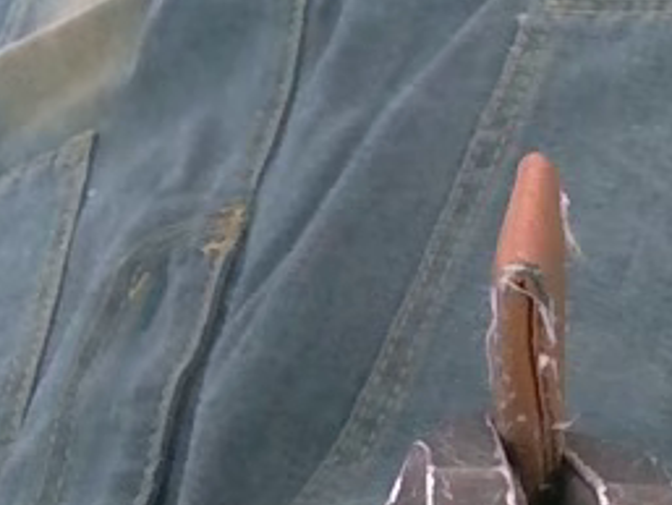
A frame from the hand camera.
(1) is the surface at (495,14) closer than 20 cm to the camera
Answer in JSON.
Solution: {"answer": false}
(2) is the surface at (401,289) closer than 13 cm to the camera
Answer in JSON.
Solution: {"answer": false}
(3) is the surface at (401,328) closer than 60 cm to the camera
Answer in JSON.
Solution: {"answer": true}
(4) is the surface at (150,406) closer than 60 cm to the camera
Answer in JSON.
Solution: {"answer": true}
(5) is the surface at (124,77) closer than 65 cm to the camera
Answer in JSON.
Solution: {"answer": true}
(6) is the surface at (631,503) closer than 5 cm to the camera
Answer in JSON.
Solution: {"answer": false}
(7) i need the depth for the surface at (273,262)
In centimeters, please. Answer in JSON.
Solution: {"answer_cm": 28.3}
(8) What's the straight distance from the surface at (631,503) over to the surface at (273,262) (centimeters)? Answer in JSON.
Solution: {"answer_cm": 21.2}
